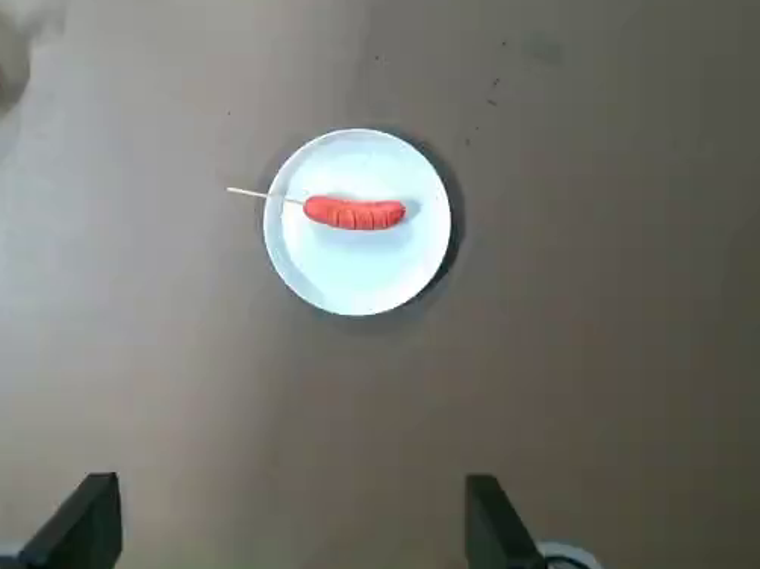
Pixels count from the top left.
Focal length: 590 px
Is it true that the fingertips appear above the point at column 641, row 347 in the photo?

Nope.

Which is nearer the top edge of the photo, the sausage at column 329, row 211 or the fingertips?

The sausage at column 329, row 211 is nearer the top of the photo than the fingertips.

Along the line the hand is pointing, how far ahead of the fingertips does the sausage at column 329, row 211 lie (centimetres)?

About 41.9 cm along the axis.

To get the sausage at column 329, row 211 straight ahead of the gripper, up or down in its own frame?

It's up in the gripper's frame.

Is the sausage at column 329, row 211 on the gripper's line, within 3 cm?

Nope

